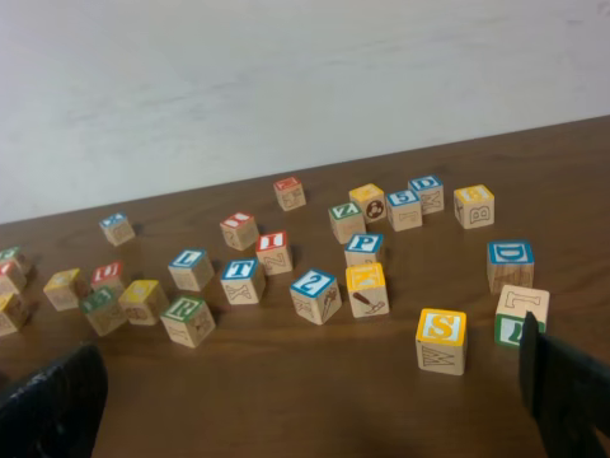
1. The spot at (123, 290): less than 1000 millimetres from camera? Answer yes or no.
yes
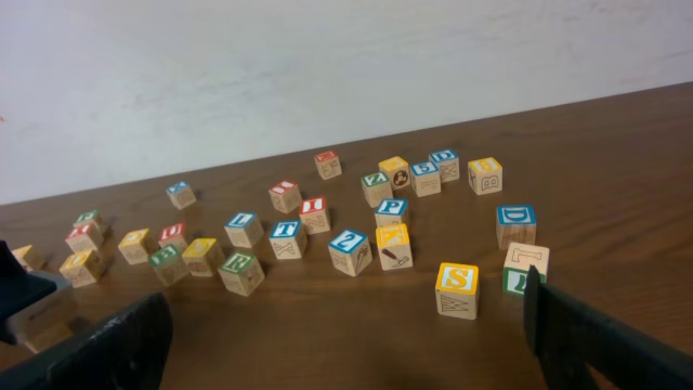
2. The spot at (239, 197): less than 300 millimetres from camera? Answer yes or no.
no
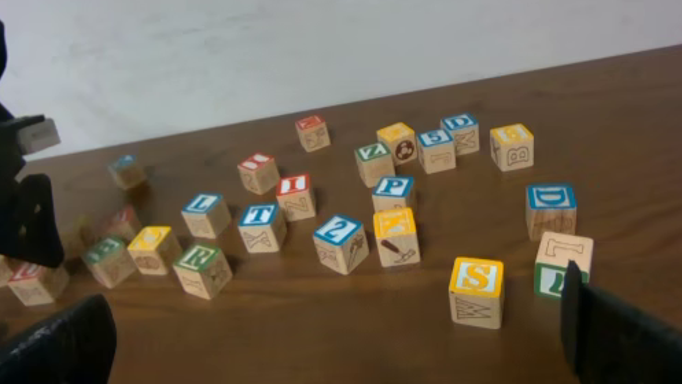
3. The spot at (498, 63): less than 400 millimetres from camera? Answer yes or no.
no
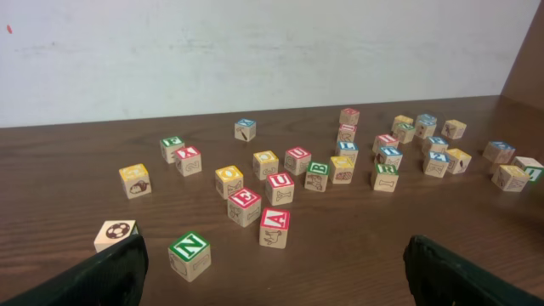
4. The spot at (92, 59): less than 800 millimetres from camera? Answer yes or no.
yes
